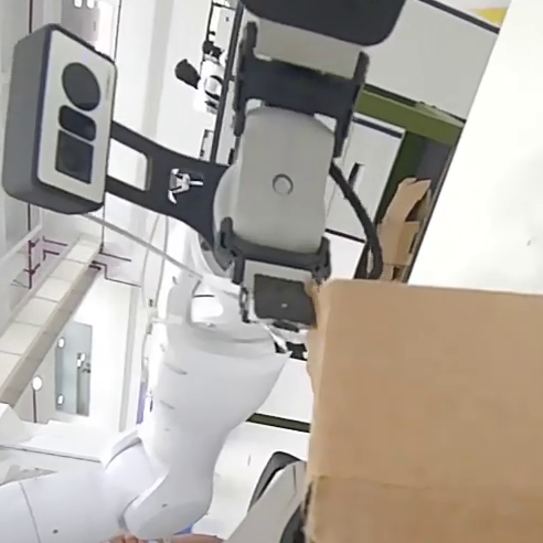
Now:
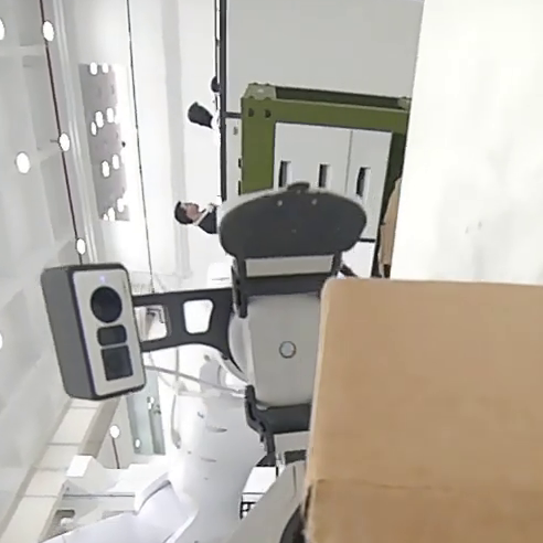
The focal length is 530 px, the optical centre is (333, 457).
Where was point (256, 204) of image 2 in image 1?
moved
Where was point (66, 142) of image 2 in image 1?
hidden
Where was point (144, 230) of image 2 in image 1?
hidden
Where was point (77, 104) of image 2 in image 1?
hidden
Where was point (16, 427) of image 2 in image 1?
out of view
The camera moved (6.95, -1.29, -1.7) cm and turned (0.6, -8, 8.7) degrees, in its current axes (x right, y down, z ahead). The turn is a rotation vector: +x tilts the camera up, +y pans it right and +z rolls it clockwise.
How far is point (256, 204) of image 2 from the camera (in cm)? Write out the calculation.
In image 1: it moved, so can't triangulate
Estimated depth ≈ 18.9 cm
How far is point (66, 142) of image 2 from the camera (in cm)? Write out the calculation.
In image 1: hidden, so can't triangulate
Estimated depth ≈ 643.5 cm
